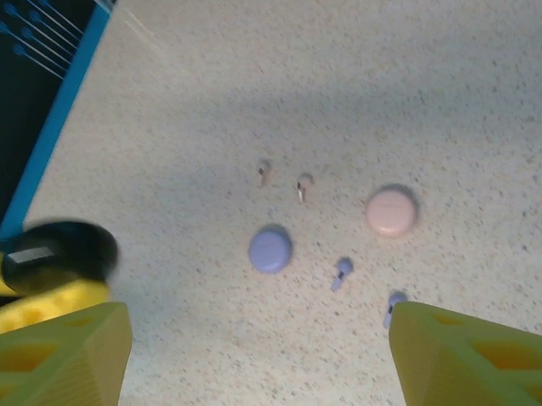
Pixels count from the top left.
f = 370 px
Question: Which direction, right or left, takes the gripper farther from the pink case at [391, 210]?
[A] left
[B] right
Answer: A

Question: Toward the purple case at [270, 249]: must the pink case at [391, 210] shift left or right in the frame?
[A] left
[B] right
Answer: A

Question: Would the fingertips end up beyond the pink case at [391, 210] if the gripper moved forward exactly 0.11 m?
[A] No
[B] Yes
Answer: A

